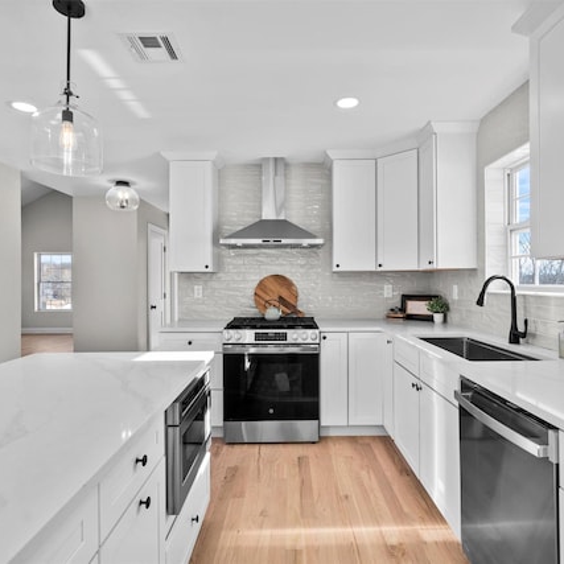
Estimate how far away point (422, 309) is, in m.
3.670
